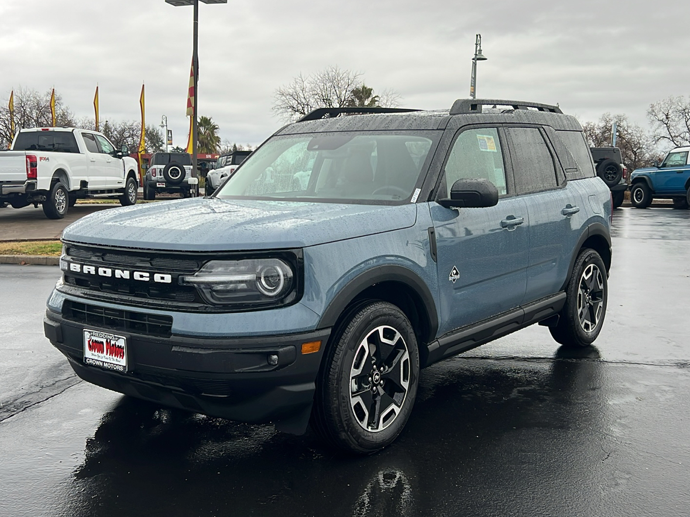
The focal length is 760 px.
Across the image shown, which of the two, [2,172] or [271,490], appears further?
[2,172]

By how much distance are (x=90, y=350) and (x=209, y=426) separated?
91 centimetres

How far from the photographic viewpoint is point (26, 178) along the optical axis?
55.6ft

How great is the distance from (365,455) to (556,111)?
367 cm

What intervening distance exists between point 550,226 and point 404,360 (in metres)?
1.90

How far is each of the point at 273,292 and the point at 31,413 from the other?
2.06 meters

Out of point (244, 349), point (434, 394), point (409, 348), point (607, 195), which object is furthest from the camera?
point (607, 195)

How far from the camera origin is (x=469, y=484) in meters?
3.61

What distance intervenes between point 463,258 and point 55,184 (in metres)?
15.9

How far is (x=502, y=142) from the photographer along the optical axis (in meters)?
5.20

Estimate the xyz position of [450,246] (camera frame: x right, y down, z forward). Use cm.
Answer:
(61, -7, 438)

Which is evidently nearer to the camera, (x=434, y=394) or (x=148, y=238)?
(x=148, y=238)

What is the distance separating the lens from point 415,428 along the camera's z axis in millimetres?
4371

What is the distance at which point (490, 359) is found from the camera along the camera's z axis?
19.6 ft

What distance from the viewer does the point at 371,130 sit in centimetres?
497

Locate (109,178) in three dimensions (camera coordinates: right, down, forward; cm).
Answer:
(-649, -221, 2091)

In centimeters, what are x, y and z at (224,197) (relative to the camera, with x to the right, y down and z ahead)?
(-80, -41, 508)

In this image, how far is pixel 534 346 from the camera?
21.0 feet

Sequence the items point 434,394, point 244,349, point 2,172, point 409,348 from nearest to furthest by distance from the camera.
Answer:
point 244,349, point 409,348, point 434,394, point 2,172

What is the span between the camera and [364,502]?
3.42 meters

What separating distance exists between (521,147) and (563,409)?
185 cm

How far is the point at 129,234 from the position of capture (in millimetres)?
3729

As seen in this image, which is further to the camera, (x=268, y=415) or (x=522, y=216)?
(x=522, y=216)
